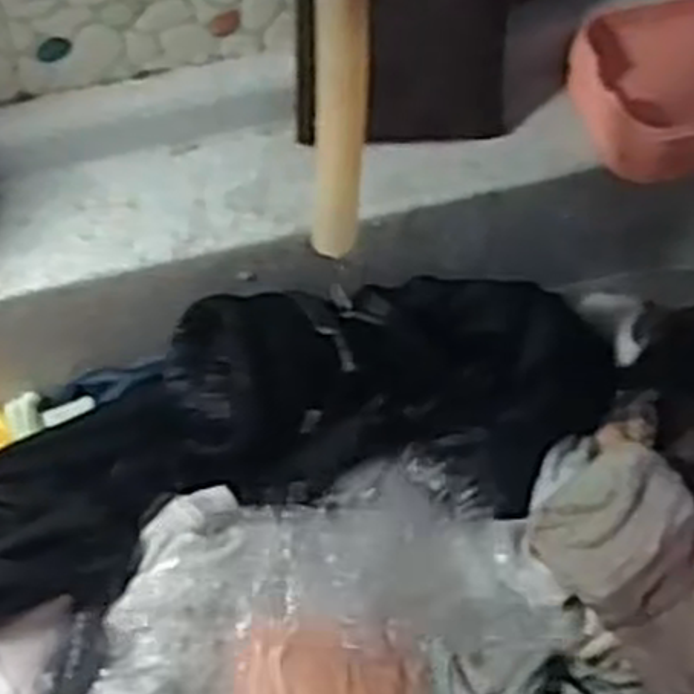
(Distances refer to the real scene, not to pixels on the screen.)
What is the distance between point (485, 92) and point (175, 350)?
19.8 centimetres

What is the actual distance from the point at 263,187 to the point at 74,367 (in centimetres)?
13.3

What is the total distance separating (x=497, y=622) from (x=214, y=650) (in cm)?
12.9

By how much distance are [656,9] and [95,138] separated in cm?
28.4

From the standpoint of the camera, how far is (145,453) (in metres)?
0.589

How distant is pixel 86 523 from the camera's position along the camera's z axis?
528 millimetres

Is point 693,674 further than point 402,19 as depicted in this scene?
No

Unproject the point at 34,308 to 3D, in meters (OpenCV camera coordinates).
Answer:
(-0.147, -0.018, 0.554)

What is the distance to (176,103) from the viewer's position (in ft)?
1.875

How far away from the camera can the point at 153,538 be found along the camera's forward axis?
55.5 centimetres

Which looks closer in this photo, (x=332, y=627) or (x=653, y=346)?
(x=332, y=627)

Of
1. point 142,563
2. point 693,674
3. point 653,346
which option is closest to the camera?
point 693,674

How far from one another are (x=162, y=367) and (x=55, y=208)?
0.309ft

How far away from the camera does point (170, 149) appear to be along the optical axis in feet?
1.936

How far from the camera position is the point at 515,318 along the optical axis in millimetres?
585

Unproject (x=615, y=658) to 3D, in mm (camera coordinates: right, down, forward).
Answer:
(118, 138, 539)

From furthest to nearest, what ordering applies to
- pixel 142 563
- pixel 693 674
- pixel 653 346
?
pixel 653 346
pixel 142 563
pixel 693 674

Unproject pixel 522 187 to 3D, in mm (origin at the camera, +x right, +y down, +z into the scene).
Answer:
(84, -77, 589)

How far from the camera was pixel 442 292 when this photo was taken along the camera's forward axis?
606 millimetres

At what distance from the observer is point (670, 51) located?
1.972 feet

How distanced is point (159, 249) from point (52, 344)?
7.8 cm

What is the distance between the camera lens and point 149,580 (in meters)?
0.548

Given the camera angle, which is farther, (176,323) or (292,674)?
(176,323)
